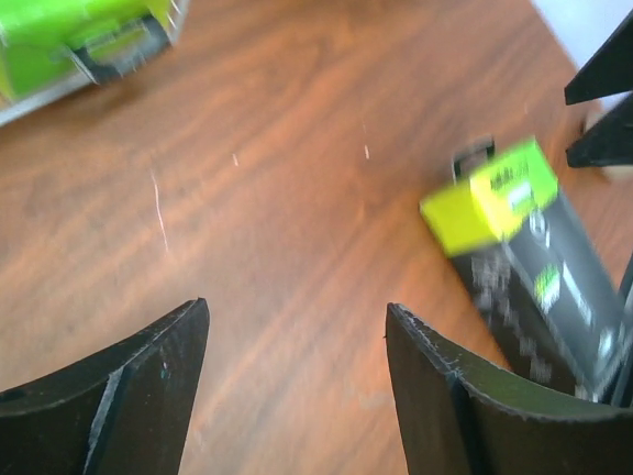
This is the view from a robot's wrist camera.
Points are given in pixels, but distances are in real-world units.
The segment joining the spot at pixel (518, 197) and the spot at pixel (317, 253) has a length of 15.7 cm.
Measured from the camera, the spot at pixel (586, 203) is 45.9 cm away.
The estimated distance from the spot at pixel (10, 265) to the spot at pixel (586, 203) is 51.0 cm.
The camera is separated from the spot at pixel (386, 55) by 36.5 cm.
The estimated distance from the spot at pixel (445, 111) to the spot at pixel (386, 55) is 7.3 cm.
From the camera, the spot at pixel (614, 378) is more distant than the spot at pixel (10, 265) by 19.1 cm.
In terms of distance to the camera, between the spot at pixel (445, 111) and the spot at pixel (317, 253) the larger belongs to the spot at pixel (445, 111).
